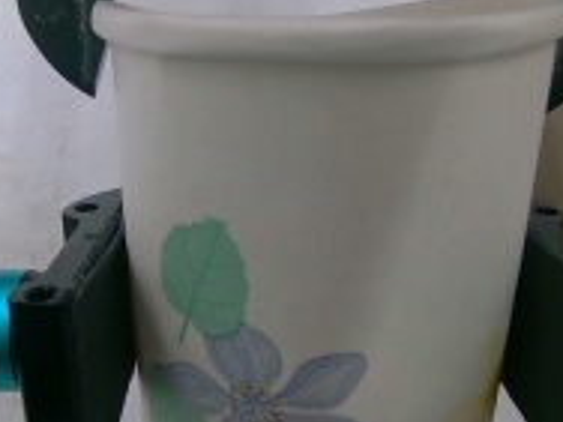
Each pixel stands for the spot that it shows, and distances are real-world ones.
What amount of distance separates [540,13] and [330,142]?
2.2 centimetres

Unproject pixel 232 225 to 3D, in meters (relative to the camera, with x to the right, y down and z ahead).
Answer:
(-0.005, 0.001, 0.062)

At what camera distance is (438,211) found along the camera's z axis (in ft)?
0.203

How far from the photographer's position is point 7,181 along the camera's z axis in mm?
203

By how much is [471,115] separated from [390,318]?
21 mm

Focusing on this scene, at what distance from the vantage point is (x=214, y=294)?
67mm

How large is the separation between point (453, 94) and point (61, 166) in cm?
17.2

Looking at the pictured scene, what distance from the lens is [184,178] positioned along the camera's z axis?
63 mm

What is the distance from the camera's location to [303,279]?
0.063m

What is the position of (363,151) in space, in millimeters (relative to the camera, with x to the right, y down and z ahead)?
(7, -5, 58)

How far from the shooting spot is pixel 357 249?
0.061m

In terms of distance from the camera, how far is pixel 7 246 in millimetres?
194

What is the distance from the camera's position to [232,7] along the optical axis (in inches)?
9.38

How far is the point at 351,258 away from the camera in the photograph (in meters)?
0.062

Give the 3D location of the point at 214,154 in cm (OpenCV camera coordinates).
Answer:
(-0.6, -0.5, 6.0)
